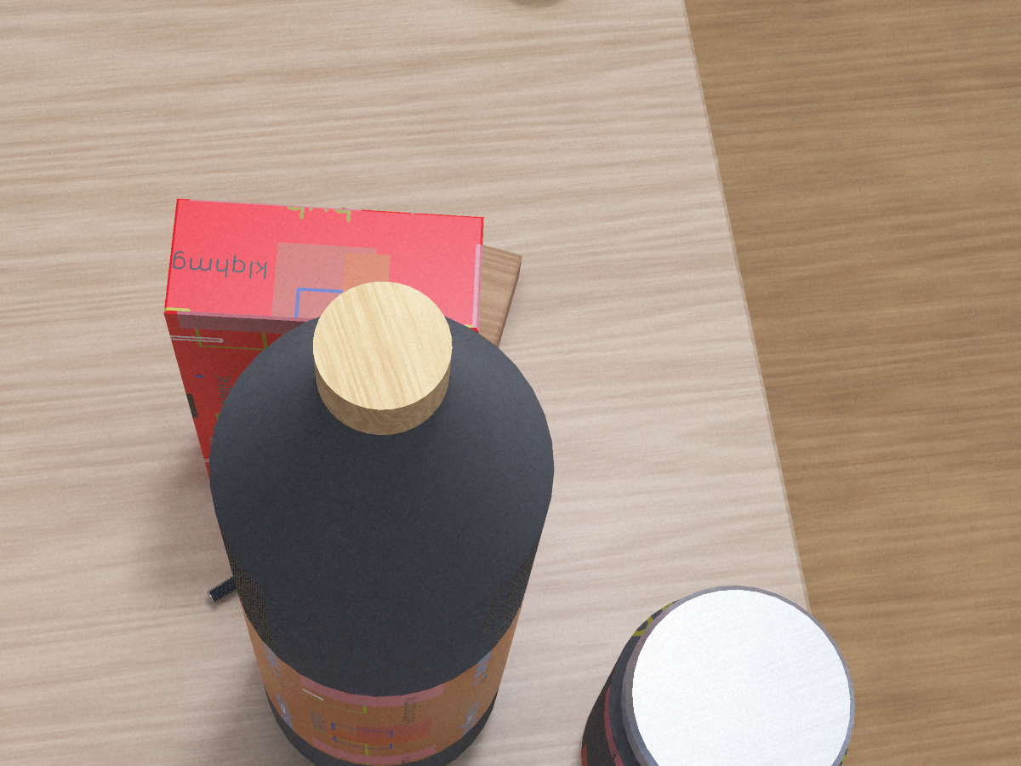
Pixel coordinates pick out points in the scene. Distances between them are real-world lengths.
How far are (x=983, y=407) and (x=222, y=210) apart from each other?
3.373 feet

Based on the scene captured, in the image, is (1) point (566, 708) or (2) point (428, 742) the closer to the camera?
(2) point (428, 742)

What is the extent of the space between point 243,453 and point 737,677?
20.0 centimetres

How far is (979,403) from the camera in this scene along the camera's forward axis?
147.2 cm

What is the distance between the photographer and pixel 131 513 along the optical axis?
703 mm

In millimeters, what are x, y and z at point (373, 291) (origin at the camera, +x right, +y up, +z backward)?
(-30, 20, -403)

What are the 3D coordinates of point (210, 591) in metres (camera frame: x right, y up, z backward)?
(-0.111, -0.078, -0.686)

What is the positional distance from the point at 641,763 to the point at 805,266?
3.196 ft

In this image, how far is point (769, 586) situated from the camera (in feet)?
2.324

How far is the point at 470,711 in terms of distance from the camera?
0.603 metres

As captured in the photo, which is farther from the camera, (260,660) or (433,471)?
(260,660)

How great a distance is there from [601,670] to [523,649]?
0.030 meters

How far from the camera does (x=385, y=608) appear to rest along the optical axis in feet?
1.478

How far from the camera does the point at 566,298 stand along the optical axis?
74.7cm

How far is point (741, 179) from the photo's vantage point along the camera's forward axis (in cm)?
153.2

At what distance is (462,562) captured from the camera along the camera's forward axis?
44.8cm

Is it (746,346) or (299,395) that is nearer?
(299,395)
